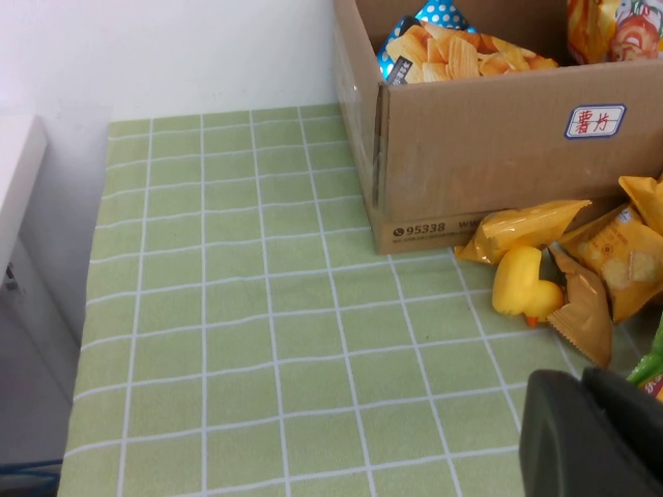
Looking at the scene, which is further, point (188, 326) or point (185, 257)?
point (185, 257)

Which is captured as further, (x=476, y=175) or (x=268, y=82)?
(x=268, y=82)

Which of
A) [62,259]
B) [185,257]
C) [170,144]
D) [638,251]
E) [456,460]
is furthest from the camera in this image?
[62,259]

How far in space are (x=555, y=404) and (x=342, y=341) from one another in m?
0.34

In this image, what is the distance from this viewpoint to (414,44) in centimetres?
52.2

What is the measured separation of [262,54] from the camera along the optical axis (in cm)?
59.8

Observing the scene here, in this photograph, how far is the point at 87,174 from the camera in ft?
2.18

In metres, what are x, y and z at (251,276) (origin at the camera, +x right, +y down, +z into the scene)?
(-0.058, 0.016, 0.480)

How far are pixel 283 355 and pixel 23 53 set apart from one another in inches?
14.86

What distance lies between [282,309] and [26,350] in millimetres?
512

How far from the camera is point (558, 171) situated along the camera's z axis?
17.41 inches

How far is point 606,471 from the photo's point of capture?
0.254 feet

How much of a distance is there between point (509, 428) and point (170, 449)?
20.8 centimetres

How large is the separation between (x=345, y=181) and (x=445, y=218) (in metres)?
0.12

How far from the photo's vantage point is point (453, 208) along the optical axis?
455 millimetres

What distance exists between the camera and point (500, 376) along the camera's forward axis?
0.41 m

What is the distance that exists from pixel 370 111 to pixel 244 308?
6.57 inches

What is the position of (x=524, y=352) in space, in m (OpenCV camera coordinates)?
(0.134, 0.065, 0.428)

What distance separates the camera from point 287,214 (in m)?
0.53

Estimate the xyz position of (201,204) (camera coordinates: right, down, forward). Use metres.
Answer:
(-0.109, -0.045, 0.542)

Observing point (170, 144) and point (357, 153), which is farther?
point (170, 144)

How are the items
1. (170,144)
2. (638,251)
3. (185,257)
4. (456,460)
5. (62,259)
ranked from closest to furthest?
(456,460)
(638,251)
(185,257)
(170,144)
(62,259)

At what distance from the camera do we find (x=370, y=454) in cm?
37.9
